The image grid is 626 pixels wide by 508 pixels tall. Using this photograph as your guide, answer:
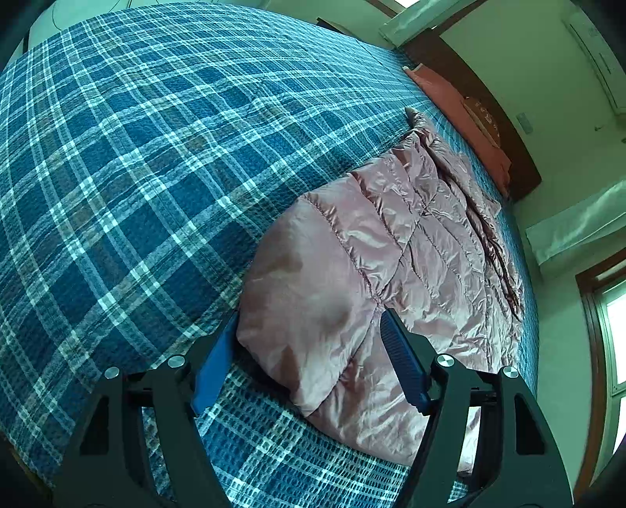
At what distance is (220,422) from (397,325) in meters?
0.095

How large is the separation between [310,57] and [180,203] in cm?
34.9

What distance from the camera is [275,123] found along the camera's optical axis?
182mm

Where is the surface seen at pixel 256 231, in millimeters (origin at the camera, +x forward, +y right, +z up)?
(138, -34, 14)

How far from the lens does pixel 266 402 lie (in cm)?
10.5

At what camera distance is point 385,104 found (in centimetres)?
38.2

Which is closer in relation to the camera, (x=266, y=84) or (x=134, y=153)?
(x=134, y=153)

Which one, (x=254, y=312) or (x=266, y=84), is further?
(x=266, y=84)

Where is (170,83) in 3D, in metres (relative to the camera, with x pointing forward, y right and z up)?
(0.133, -0.117, 0.140)

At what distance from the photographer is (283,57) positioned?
24.6 cm

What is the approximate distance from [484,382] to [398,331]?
0.043 meters

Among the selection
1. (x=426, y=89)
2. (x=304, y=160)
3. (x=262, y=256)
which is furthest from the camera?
(x=426, y=89)

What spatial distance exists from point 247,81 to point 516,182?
7.253 ft

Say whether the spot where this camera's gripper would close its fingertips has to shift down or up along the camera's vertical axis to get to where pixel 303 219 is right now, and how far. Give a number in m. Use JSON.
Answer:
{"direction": "up", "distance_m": 0.054}

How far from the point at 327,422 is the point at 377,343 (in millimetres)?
54

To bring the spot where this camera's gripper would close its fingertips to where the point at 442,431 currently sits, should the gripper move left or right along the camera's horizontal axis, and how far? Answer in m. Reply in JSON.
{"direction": "right", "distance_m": 0.032}

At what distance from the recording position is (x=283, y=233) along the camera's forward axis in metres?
0.119

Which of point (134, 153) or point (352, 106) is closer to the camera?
point (134, 153)

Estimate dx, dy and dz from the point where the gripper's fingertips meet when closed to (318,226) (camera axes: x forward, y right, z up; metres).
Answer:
(0.002, 0.002, 0.051)

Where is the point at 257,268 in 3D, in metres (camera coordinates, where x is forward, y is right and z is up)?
(0.114, -0.027, -0.006)

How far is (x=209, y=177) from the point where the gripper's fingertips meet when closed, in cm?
10.4

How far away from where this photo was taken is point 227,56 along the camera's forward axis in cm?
18.2

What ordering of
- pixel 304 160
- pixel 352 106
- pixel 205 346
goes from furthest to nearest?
1. pixel 352 106
2. pixel 304 160
3. pixel 205 346

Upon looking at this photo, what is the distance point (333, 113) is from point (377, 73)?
0.491 meters

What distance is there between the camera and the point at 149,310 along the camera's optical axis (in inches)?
3.57

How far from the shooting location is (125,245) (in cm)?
9.2

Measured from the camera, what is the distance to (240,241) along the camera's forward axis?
0.427 feet
